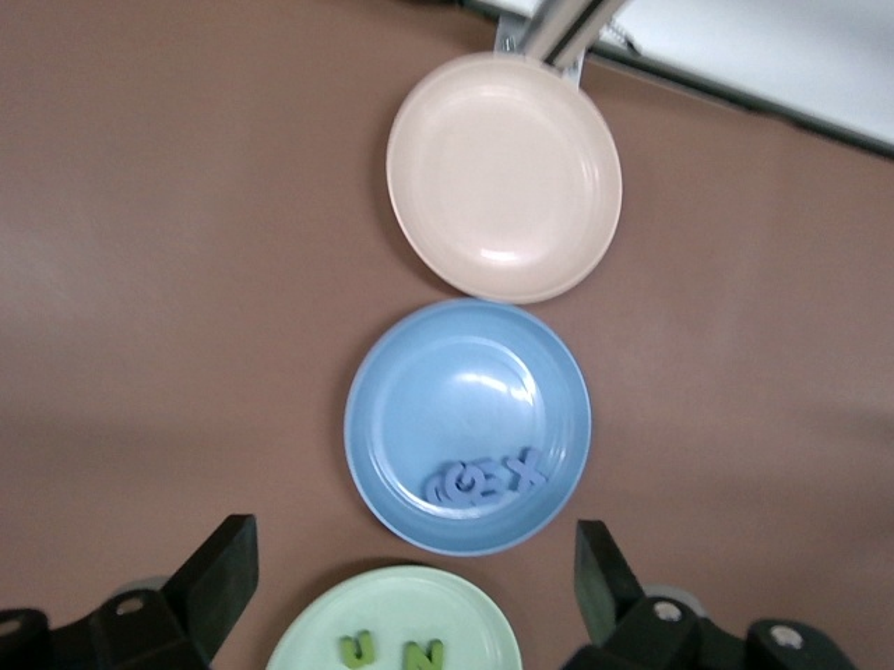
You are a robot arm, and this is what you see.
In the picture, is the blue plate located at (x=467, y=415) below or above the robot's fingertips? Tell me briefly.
In the picture, the blue plate located at (x=467, y=415) is above the robot's fingertips.
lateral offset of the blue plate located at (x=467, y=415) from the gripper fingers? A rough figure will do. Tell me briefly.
Estimate: 1 in right.
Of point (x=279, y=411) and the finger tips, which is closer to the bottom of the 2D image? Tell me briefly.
The finger tips are closer to the bottom edge than point (x=279, y=411).
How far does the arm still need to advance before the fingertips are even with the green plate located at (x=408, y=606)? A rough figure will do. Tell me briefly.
The green plate located at (x=408, y=606) is 10 in ahead.
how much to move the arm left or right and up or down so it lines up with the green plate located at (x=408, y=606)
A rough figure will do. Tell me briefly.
I'd say 1 in left and 7 in down.
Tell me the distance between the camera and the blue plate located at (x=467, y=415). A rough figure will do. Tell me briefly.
Roughly 17 in from the viewpoint.
